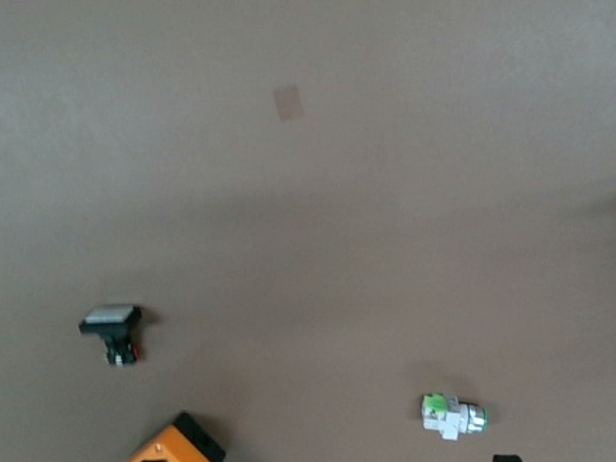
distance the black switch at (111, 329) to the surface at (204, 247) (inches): 5
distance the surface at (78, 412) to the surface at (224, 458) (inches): 7
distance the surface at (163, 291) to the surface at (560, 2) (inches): 18
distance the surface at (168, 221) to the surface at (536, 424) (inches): 17
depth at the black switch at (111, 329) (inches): 22
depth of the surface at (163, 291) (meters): 0.57
